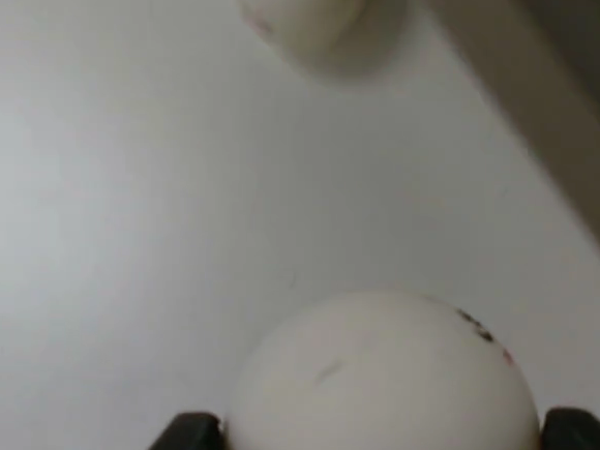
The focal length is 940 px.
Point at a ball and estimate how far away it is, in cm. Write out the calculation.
Location: (382, 427)
Edges: (227, 443), (538, 443)
Size in the image = 538 - 227 = 311 px
Real size ≈ 3.7 cm
Depth = focal length · real size / size in the image = 940 · 3.7 / 311 = 11.2 cm
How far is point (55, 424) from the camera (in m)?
0.274
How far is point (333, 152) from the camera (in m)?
0.279
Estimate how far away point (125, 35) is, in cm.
28.8
